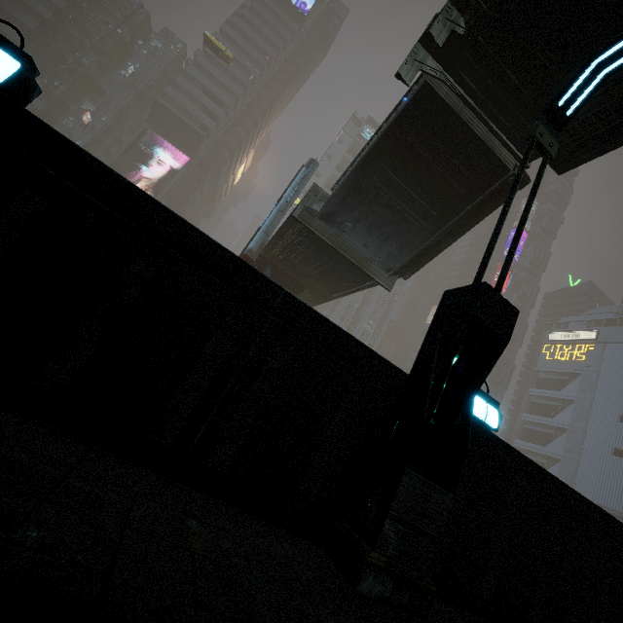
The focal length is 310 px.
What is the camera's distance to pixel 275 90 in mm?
66625

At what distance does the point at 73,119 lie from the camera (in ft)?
165

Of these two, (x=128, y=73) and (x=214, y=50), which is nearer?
(x=214, y=50)

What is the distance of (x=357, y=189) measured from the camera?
12.1m

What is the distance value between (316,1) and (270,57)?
1685cm

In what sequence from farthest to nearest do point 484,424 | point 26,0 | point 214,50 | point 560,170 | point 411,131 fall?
1. point 26,0
2. point 214,50
3. point 411,131
4. point 560,170
5. point 484,424

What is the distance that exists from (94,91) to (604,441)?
106503mm

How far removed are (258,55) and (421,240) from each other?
66.7 m

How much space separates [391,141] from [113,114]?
6179cm

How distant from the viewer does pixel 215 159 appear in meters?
60.0

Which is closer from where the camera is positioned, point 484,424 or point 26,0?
point 484,424

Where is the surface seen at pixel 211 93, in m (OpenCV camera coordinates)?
(-17.66, -38.50, 55.12)

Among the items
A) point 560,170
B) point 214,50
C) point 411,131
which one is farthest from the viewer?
point 214,50

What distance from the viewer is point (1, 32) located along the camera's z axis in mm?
45781

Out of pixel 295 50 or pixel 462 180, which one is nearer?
pixel 462 180

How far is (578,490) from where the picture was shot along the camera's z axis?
174ft

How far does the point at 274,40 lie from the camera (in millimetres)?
61000

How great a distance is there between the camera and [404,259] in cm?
1362

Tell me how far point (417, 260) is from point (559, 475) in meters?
66.9

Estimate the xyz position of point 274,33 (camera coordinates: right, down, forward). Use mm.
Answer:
(-7380, -54730, 61344)

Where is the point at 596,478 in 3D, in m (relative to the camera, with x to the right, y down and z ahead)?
(47.62, 27.92, 52.09)

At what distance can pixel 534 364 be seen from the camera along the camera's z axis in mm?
75438

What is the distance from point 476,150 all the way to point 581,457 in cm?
6922
